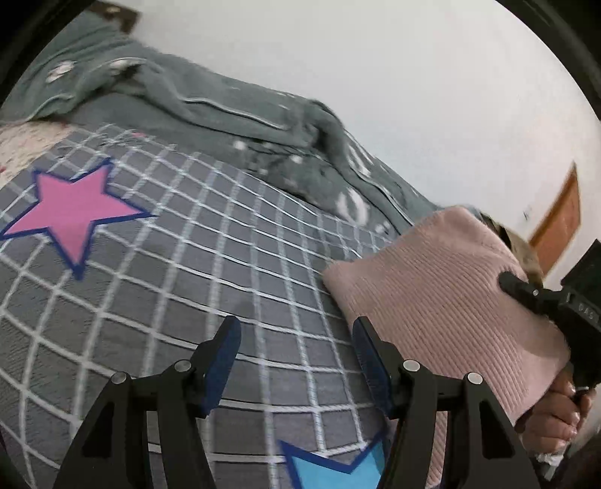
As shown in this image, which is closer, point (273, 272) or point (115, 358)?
point (115, 358)

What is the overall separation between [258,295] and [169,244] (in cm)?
10.1

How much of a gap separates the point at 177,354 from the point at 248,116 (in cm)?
40.8

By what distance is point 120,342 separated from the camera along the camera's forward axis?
4.20 inches

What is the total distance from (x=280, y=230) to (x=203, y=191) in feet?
0.420

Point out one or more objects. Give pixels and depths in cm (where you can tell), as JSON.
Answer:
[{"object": "bedspread", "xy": [225, 245], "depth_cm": 25.2}, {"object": "plain white wall", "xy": [376, 56]}, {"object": "rumpled grey-green blanket", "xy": [233, 109], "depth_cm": 35.0}]

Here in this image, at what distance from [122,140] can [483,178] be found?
4.407 feet

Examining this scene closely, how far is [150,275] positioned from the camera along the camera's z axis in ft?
0.518

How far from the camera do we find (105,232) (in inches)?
5.94

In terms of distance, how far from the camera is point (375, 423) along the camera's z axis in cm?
16.7

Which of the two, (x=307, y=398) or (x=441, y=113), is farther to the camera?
(x=441, y=113)

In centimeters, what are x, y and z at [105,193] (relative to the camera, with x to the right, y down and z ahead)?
(-20.4, -7.2, 17.6)

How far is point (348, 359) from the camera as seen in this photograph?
0.219m

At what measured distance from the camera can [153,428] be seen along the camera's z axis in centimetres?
8.5

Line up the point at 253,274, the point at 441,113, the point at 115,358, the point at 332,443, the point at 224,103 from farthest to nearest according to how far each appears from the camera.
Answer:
the point at 441,113 > the point at 224,103 > the point at 253,274 > the point at 332,443 > the point at 115,358

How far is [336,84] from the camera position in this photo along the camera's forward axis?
2.061 ft

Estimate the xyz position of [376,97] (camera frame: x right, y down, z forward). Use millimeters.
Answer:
(290, -598, 650)

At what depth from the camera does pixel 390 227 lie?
1.751 ft
